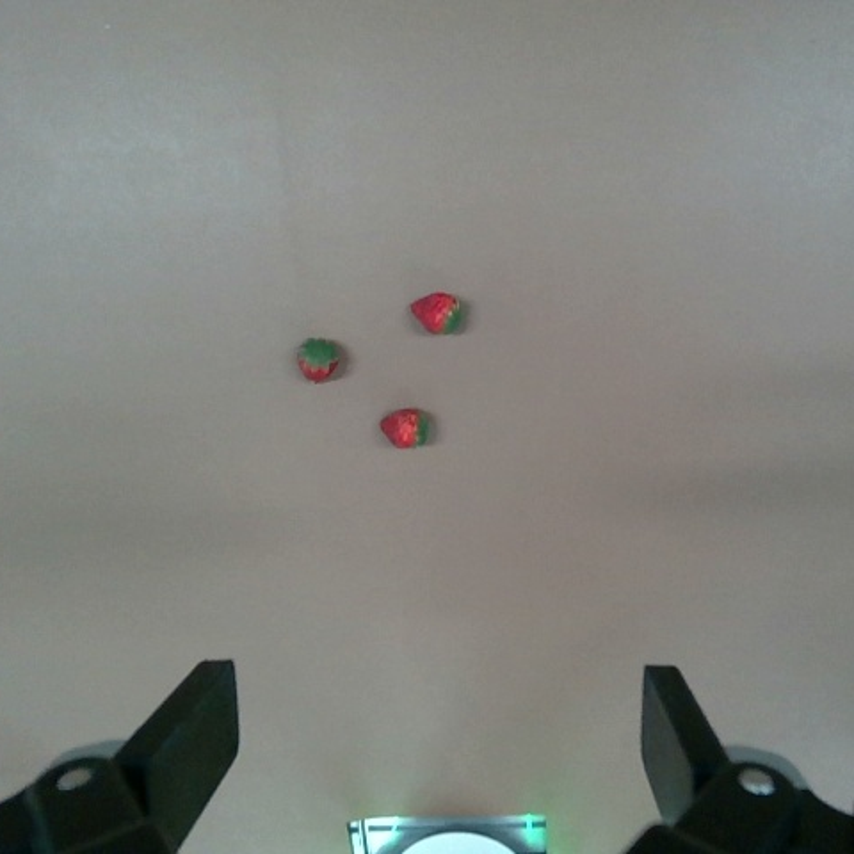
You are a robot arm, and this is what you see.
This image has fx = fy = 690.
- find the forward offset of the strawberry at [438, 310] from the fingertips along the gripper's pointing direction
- Approx. 0.369 meters
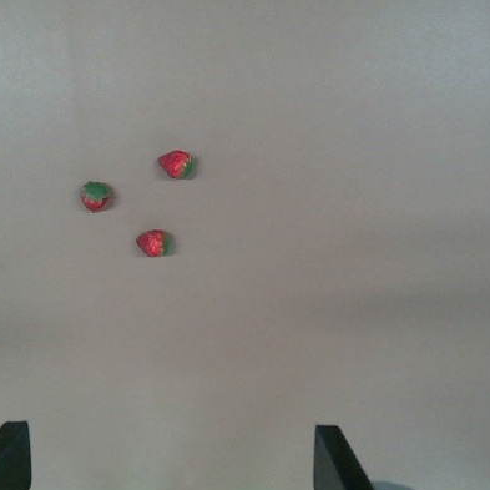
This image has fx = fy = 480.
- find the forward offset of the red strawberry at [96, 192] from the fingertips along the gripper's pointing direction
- Approx. 0.396 meters
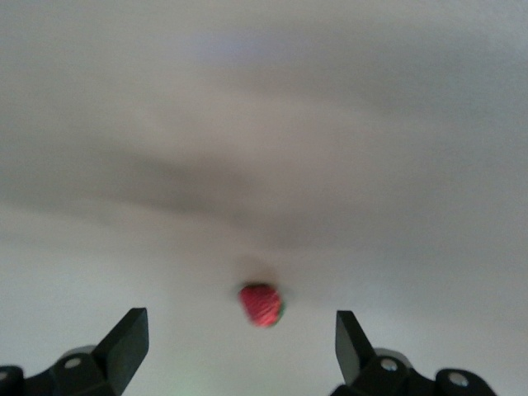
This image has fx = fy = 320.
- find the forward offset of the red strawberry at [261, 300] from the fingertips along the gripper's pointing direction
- Approx. 0.088 meters
